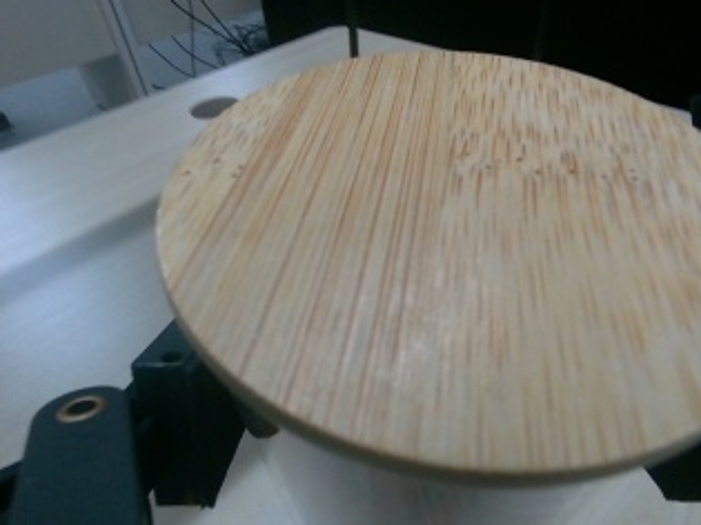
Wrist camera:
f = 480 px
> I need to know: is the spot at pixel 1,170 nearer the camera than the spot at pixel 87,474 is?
No
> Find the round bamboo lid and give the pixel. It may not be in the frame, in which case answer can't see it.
479,252
